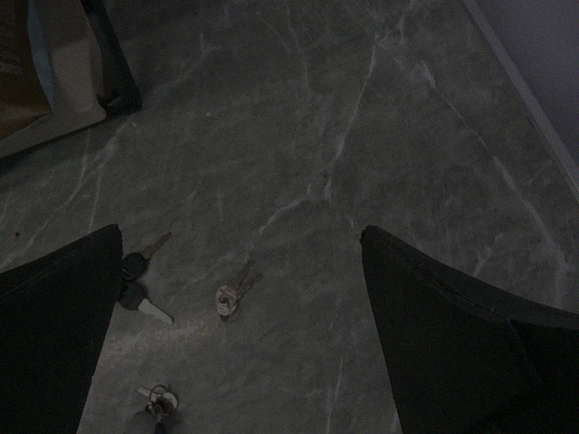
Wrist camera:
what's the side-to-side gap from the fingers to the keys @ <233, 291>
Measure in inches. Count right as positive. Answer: -0.6
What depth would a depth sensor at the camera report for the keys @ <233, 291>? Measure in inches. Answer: 13.4
